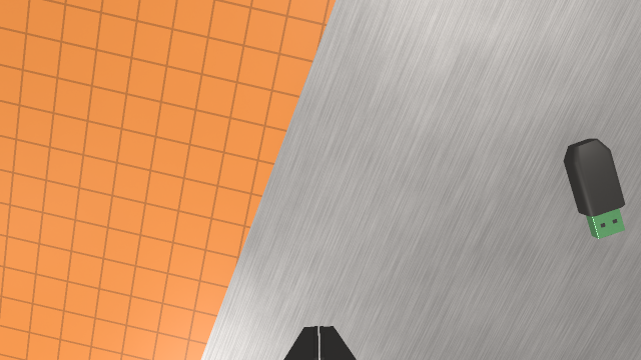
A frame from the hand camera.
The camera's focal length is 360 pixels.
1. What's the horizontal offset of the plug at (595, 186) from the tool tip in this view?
Approximately 11.9 centimetres to the right.
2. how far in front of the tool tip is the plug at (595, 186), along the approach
The plug at (595, 186): 0.8 centimetres.
